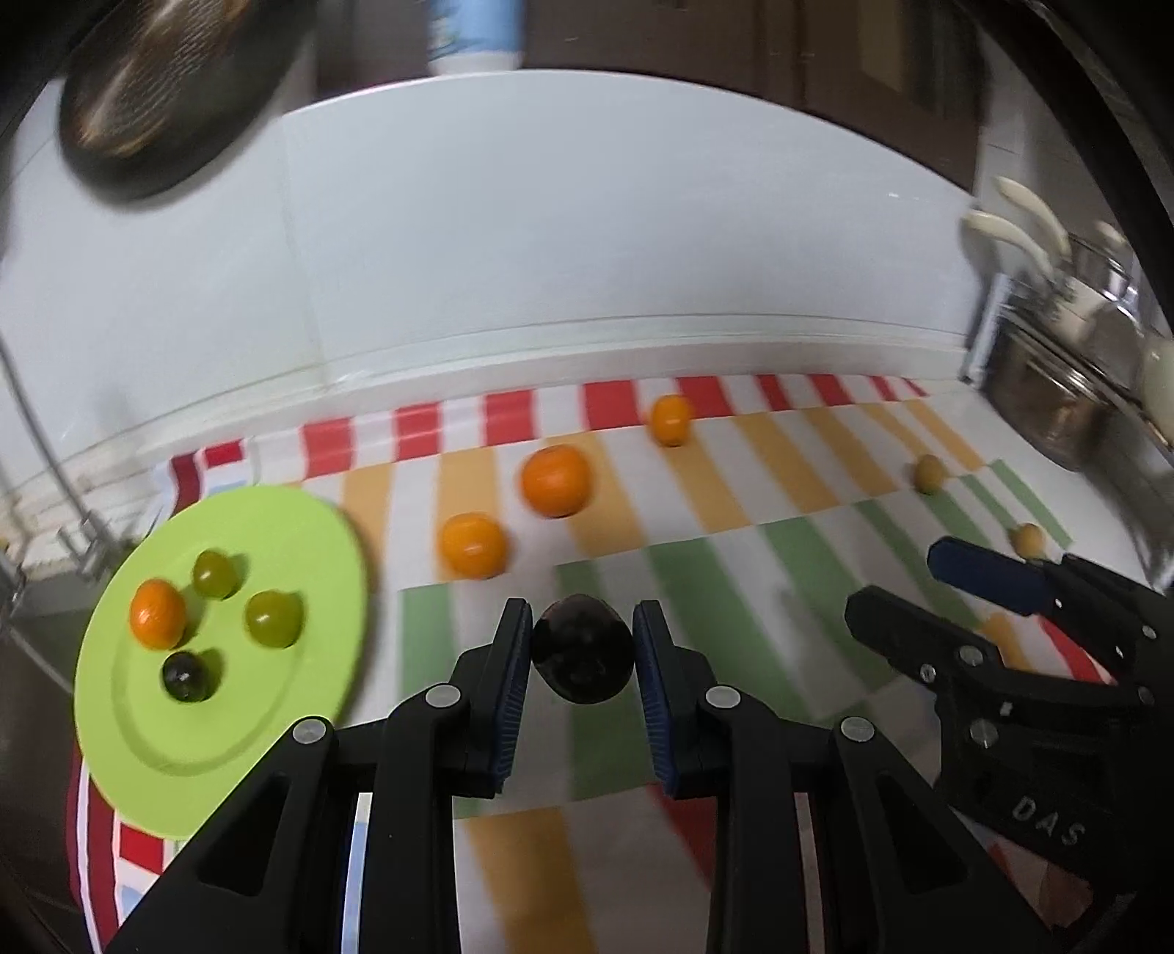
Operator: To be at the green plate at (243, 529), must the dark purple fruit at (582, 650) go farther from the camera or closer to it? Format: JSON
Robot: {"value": "farther"}
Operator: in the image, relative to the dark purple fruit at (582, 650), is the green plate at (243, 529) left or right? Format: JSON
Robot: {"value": "left"}
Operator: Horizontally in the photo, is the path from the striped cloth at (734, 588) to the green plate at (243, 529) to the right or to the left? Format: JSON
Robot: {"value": "left"}
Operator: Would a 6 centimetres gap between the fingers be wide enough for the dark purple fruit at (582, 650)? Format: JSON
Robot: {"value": true}
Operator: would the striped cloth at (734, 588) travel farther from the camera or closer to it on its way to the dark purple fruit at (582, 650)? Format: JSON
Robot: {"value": "closer"}
